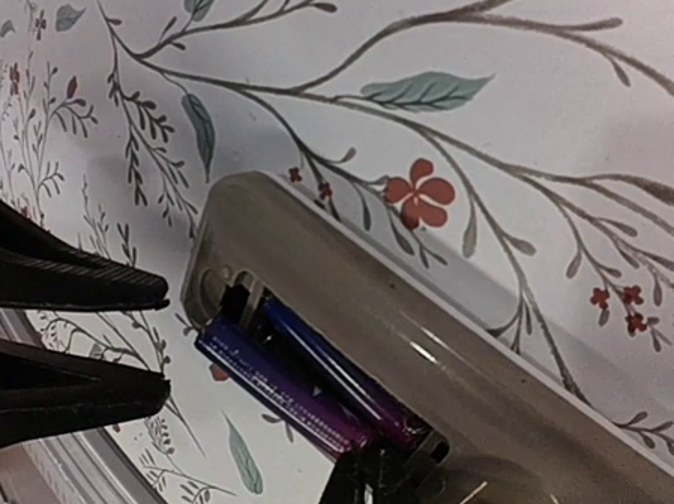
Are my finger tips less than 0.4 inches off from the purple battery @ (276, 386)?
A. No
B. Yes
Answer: A
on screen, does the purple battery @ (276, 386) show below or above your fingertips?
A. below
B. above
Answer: B
